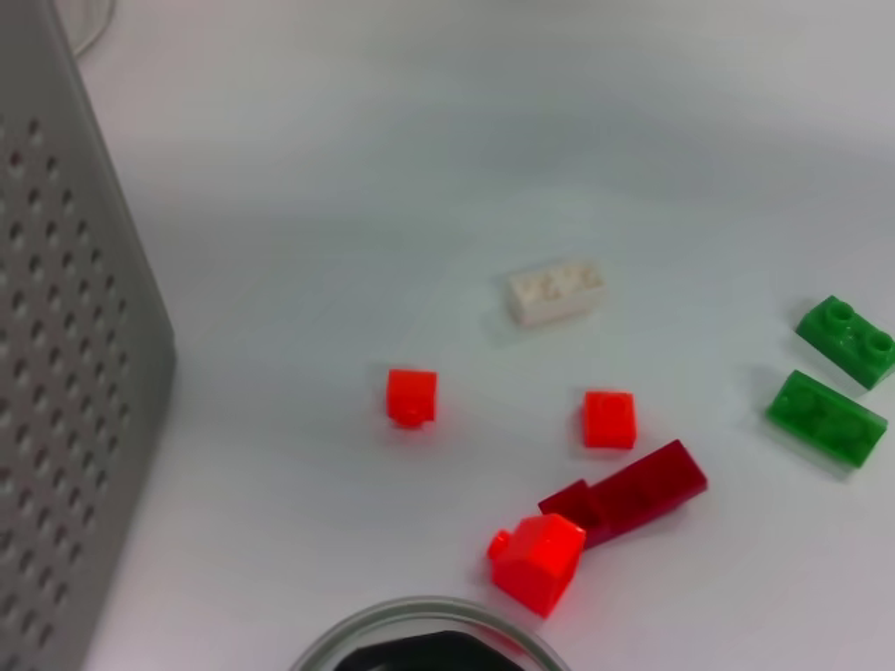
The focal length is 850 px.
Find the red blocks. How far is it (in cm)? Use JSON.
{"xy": [539, 561], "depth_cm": 22.1}
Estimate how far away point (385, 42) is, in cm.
40.4
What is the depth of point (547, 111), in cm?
37.5
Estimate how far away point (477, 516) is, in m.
0.261
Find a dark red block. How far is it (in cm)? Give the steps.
Location: (629, 492)
Edge pixels: (614, 474), (637, 527)
Size in the image = √((637 - 614)² + (527 - 474)²) = 58 px
Real size ≈ 1.7 cm
Depth = focal length · real size / size in the image = 850 · 1.7 / 58 = 24.9 cm
